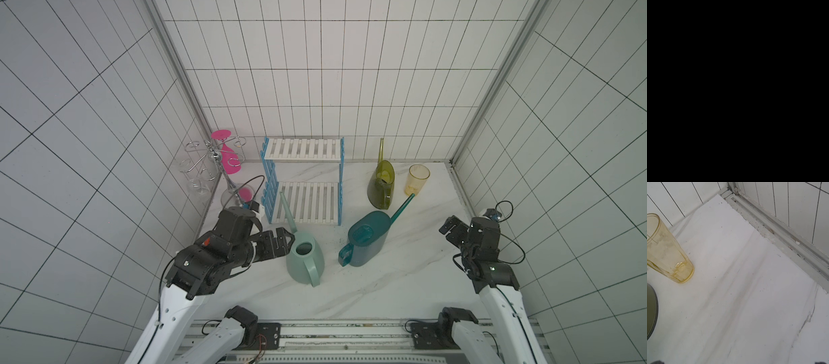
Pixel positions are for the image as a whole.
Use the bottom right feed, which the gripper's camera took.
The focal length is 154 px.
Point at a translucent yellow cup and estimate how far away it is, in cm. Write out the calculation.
Position in the image: (658, 249)
Edge pixels: (649, 266), (671, 233)
Size in pixels = √((671 - 649)² + (266 - 233)²) = 40 px
Real size ≈ 7.3 cm
Distance from the camera = focal length · real size / size in pixels = 154 · 7.3 / 40 = 28.1 cm
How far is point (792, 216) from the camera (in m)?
0.37
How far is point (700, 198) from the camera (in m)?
0.52
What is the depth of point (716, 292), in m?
0.34
